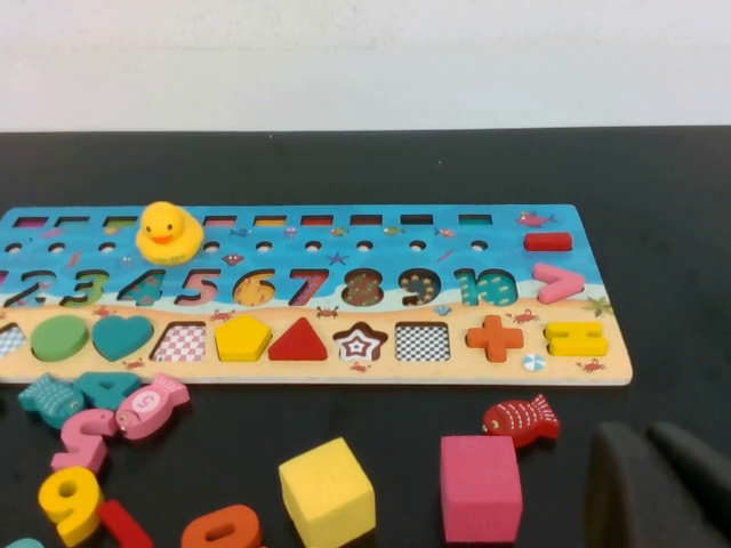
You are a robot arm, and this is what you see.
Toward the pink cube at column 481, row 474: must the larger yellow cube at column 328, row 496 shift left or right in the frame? right
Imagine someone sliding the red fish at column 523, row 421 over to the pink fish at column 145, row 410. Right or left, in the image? left
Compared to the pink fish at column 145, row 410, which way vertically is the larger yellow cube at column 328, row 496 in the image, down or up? down
